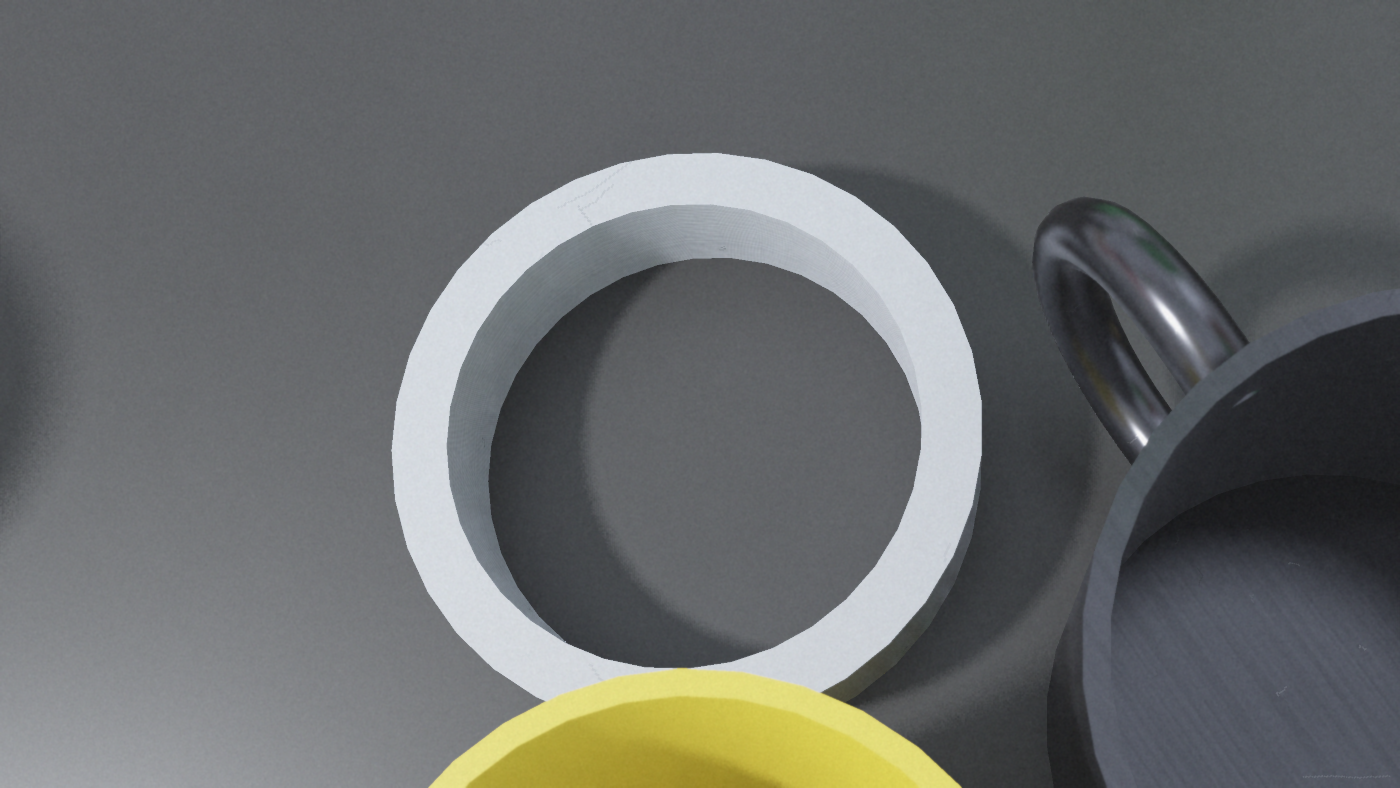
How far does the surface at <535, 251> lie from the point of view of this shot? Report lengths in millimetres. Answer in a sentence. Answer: The surface at <535, 251> sits about 267 mm away.
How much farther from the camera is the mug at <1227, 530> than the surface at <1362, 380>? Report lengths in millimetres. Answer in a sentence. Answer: The gap is 48 mm.
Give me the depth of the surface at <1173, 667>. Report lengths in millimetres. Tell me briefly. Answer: Estimated at 251 mm.
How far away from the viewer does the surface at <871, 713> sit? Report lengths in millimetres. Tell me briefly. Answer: 260 mm, roughly.
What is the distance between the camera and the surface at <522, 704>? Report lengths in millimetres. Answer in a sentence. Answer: It's about 270 mm away.
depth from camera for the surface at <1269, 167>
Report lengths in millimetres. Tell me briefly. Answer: Close to 276 mm.
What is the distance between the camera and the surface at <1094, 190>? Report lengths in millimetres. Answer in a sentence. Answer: Its depth is about 280 mm.
